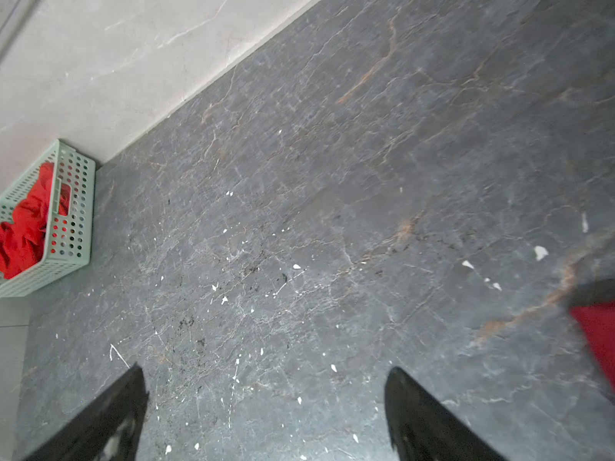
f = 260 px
distance from camera to the spot at pixel (319, 342), in millimetres? Answer: 277 mm from the camera.
If I'm looking through this camera, how far away is the spot at pixel (552, 401), in millimetres? Answer: Approximately 214 mm.
Distance of the spot at pixel (481, 114) from the lens, in millimetres? Answer: The spot at pixel (481, 114) sits about 271 mm away.
Say the depth of the spot at pixel (262, 196). (Unit: millimetres) Answer: About 343 mm.
